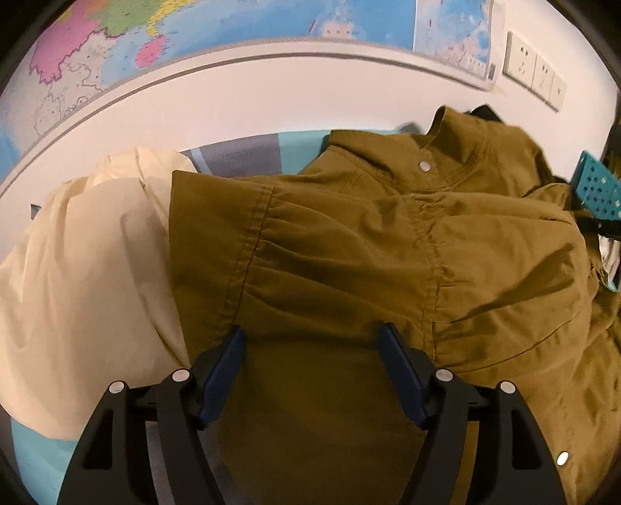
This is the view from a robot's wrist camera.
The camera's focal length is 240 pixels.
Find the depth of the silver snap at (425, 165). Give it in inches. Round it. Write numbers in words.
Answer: eight inches
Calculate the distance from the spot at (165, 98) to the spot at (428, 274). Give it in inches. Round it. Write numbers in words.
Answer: twelve inches
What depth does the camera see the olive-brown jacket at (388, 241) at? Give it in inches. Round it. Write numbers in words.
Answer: six inches
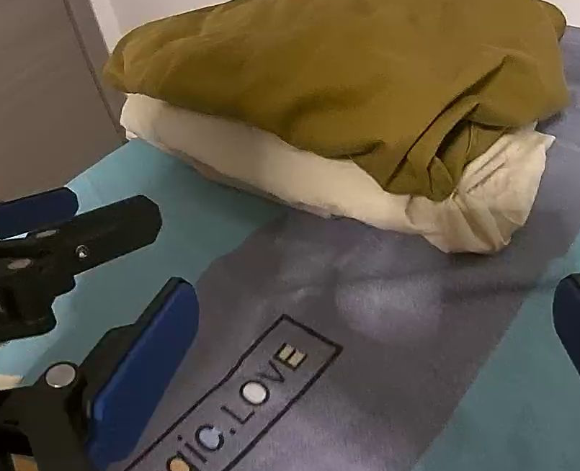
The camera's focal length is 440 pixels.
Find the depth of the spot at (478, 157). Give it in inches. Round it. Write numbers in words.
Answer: nine inches
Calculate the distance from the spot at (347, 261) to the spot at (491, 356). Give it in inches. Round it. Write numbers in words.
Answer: four inches
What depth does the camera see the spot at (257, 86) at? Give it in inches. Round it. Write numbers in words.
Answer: nine inches
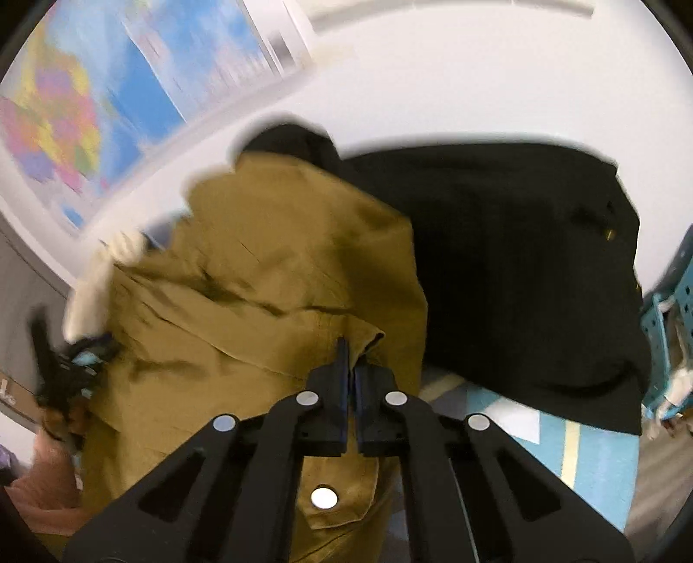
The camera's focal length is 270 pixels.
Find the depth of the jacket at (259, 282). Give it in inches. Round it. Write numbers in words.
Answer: seven inches
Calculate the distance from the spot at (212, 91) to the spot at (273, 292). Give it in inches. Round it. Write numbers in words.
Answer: eight inches
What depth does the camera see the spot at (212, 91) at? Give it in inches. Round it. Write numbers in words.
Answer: eight inches
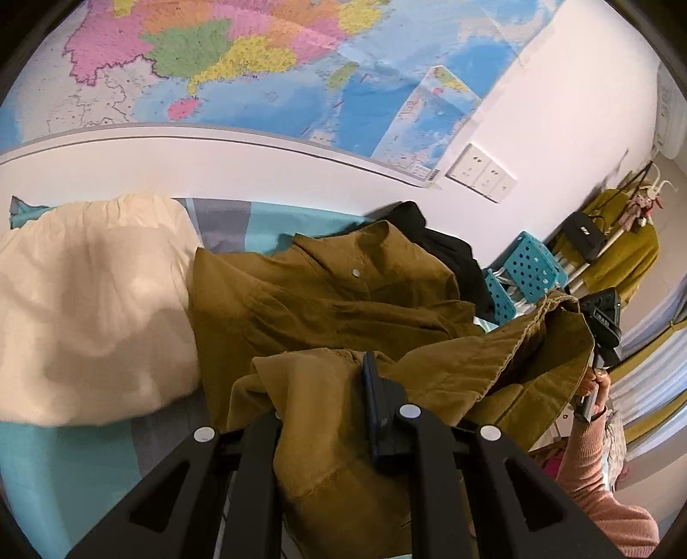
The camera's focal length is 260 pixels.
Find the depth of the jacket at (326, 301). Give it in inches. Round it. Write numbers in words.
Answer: twelve inches
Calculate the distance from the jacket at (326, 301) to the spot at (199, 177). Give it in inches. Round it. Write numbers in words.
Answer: ten inches
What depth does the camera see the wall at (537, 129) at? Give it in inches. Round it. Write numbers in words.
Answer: sixteen inches
